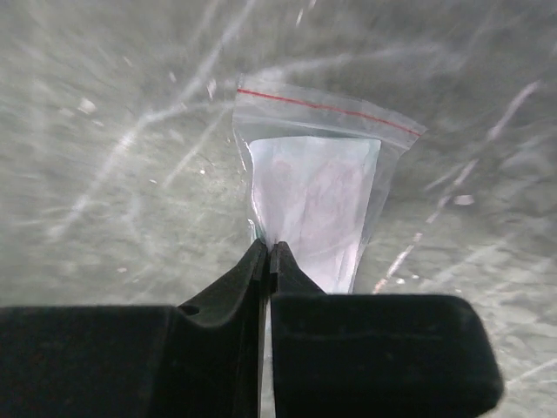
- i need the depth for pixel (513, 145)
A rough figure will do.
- 7 in
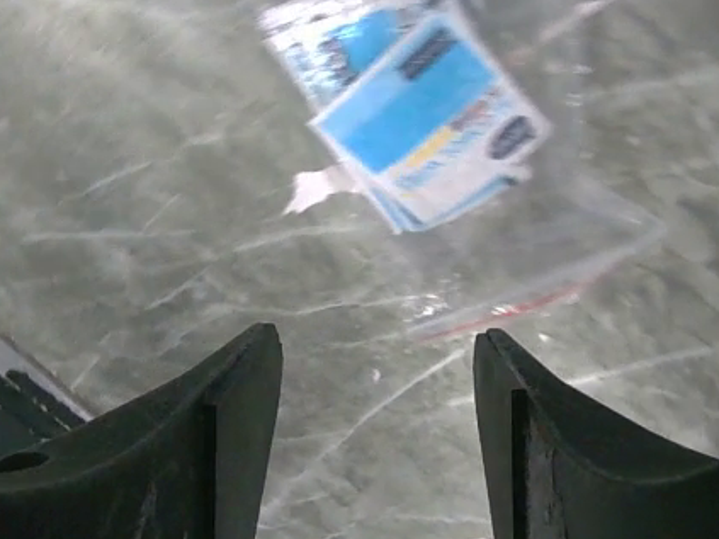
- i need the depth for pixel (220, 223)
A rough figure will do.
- 8 in
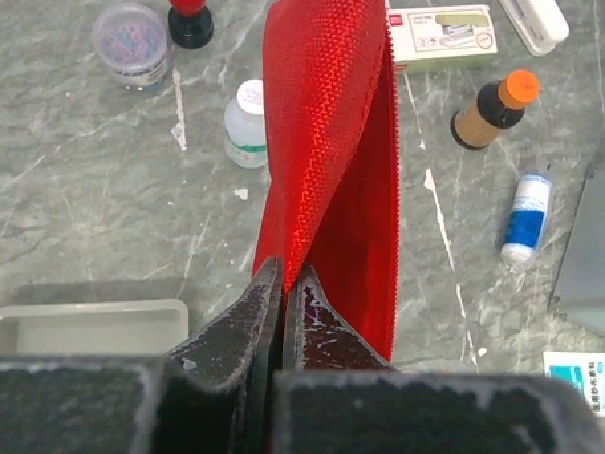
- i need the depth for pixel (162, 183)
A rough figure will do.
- 18 in
